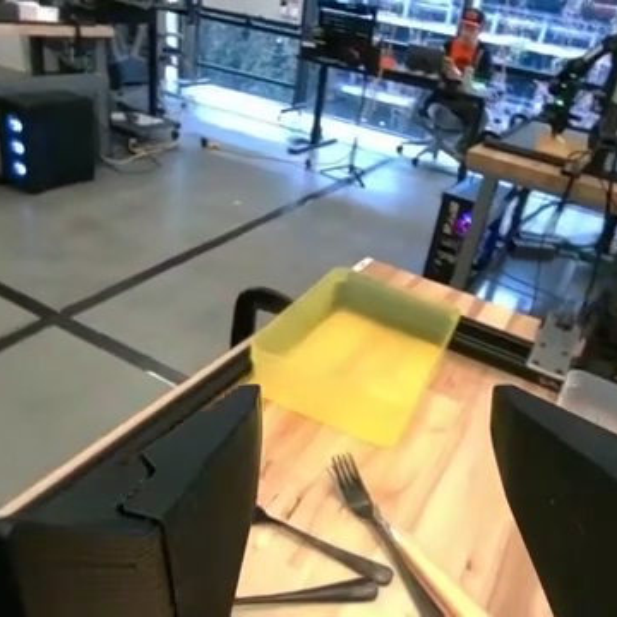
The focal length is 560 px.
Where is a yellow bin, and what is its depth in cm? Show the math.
Position in the image: (347, 350)
Endpoints: (277, 316), (429, 384)
Apparent span = √((429 - 277)² + (384 - 316)²) = 167 px
Physical span ≈ 20.6 cm
Distance from the camera = focal length × physical span / apparent span = 560 × 20.6 / 167 = 69.1 cm
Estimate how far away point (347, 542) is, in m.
0.47
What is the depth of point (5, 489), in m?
1.42
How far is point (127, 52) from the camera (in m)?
4.23
